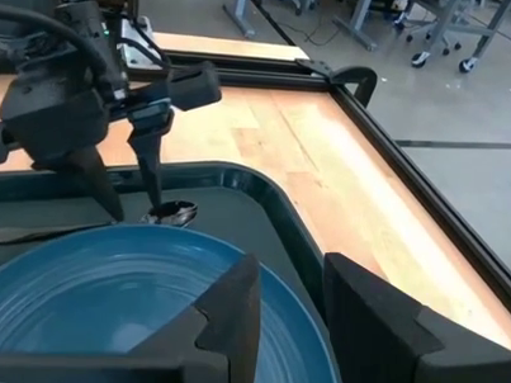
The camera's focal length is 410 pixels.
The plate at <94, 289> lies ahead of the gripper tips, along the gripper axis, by 16.1 centimeters.
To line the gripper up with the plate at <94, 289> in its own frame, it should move 12.6 centimeters to the left and 11.2 centimeters down.
